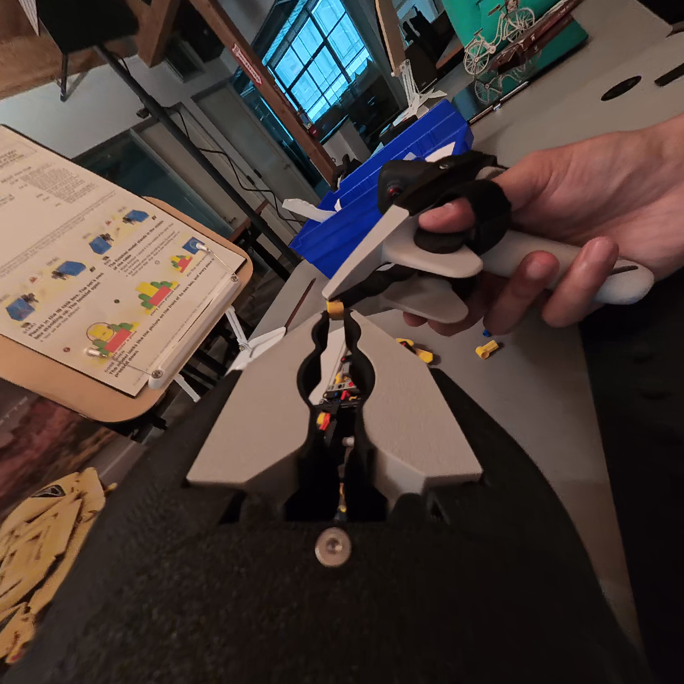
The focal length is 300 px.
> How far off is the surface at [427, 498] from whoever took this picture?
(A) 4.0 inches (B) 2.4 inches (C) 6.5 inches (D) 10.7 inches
(B) 2.4 inches
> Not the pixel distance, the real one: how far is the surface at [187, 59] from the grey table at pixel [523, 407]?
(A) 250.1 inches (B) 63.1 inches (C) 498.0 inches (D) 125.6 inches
(A) 250.1 inches
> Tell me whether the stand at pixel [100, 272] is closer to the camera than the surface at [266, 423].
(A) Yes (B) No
(B) No
